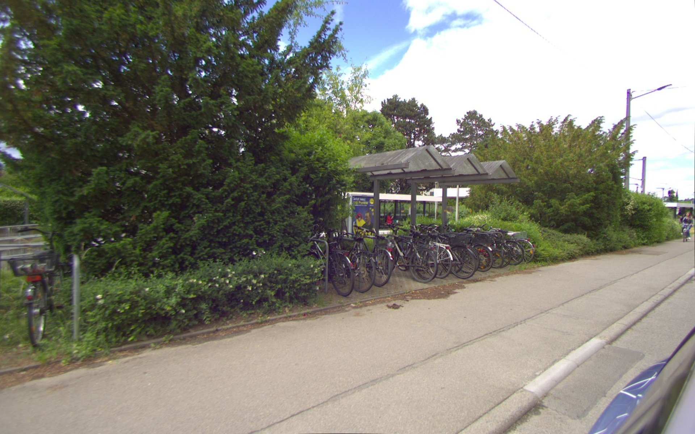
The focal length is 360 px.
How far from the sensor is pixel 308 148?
23.4 feet

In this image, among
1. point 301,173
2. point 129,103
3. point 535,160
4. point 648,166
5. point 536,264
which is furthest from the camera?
point 648,166

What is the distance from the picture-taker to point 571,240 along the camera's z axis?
1271 cm

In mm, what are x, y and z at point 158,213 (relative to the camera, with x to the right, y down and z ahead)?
(-2178, 4, 4233)

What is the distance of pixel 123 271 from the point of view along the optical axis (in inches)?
165

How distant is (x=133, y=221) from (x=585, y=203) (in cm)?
1480

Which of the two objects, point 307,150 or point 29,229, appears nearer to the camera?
point 29,229

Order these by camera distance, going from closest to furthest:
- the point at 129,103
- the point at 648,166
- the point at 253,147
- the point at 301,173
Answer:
the point at 129,103 → the point at 253,147 → the point at 301,173 → the point at 648,166

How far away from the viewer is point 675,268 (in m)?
9.92

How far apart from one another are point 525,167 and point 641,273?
607 cm

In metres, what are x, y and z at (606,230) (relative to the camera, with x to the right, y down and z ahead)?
(10.32, 0.68, 14.08)

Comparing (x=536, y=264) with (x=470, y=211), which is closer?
(x=536, y=264)

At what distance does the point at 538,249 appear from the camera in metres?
10.7

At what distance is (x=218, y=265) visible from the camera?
462cm

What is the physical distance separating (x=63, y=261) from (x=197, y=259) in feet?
4.58

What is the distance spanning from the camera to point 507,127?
16471 millimetres

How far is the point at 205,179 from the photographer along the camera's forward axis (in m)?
4.77

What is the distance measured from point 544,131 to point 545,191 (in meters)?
2.89

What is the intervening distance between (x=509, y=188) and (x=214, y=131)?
1226 centimetres

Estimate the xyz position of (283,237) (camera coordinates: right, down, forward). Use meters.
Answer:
(-1.03, 0.40, 6.20)

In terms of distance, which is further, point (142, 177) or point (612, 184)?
point (612, 184)

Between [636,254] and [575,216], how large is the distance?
239 cm

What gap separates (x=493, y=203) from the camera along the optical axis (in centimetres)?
1284
